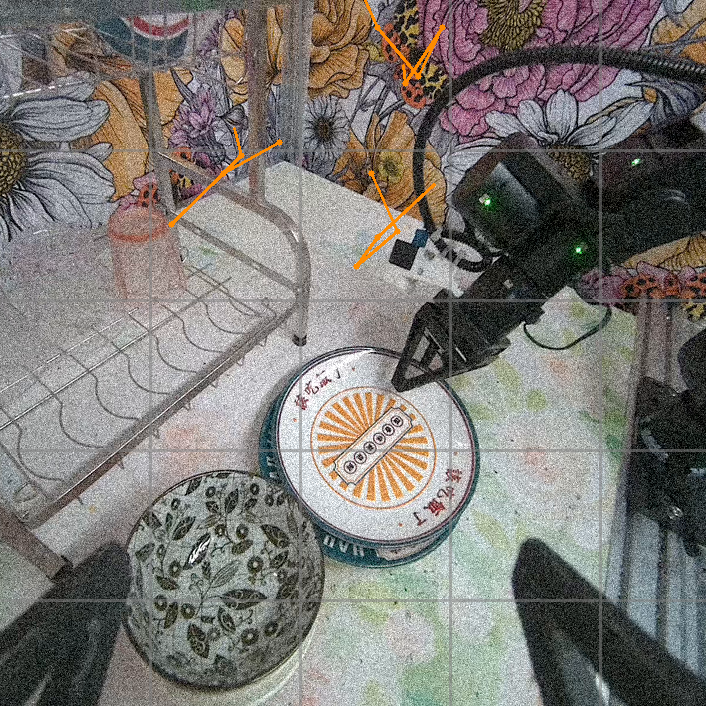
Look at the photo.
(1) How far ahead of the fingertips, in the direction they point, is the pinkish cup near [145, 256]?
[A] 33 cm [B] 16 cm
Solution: [A] 33 cm
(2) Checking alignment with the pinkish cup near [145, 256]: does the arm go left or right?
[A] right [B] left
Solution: [B] left
